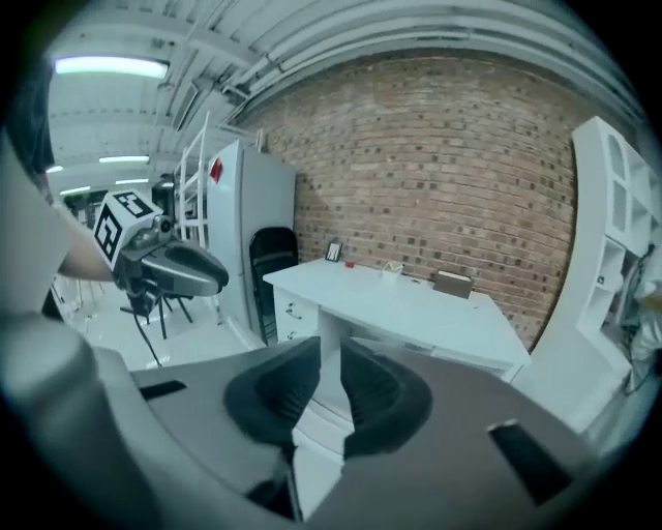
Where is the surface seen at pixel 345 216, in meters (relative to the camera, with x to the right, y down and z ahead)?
(0.118, -0.336, 1.109)

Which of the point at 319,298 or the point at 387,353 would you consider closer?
the point at 387,353

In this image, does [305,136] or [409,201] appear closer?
[409,201]

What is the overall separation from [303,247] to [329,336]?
0.800 metres

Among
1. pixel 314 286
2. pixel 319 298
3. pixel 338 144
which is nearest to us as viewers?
pixel 319 298

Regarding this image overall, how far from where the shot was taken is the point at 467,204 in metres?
0.690

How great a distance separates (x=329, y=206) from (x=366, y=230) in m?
0.350

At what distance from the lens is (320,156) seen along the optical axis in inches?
43.36

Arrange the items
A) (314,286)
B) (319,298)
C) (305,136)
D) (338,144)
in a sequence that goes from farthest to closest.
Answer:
(305,136) → (338,144) → (314,286) → (319,298)

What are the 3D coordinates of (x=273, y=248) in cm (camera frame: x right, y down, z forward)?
(-41.2, -10.2, 110.4)

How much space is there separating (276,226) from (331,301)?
2.566 ft

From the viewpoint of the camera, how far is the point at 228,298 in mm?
1108

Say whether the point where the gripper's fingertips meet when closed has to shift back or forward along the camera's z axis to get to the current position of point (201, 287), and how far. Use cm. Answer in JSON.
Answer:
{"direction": "forward", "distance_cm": 4.3}

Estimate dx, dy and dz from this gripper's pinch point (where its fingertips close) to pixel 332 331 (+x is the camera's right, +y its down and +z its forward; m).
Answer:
(0.024, 0.365, 0.790)

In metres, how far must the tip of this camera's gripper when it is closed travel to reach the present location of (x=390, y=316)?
0.520

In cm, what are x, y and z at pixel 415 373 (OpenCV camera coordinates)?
(4.0, 5.2, 5.9)

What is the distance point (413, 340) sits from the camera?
1.438ft

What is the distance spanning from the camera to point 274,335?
47.16 inches

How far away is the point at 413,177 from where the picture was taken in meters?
0.817

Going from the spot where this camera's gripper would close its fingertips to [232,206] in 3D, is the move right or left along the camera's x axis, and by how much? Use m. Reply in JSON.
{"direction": "left", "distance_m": 0.573}

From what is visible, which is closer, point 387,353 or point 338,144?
point 387,353

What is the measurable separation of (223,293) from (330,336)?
930 mm

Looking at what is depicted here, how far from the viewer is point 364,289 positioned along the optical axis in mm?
761

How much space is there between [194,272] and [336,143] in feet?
4.154

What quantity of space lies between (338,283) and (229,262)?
0.754m

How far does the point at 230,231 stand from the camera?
0.870m

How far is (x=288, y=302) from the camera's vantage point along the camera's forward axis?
0.809m
